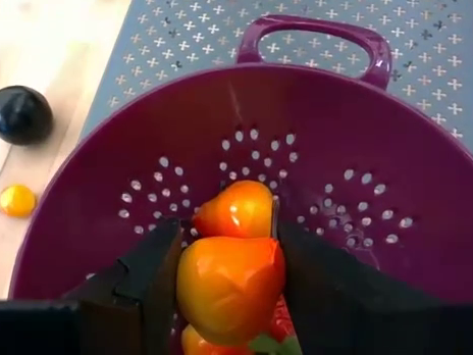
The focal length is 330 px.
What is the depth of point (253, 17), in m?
0.21
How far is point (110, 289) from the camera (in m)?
0.06
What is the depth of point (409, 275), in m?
0.12
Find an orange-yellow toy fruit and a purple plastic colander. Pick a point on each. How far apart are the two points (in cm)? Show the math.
Orange-yellow toy fruit: pixel (233, 215), depth ≈ 12.7 cm
Purple plastic colander: pixel (302, 129), depth ≈ 12.9 cm
Difference across the image ≈ 4.3 cm
Depth difference = 12.9 - 12.7 = 0.2 cm
Total distance = √(difference across the image² + depth difference²) = √(4.3² + 0.2²) = 4.3 cm
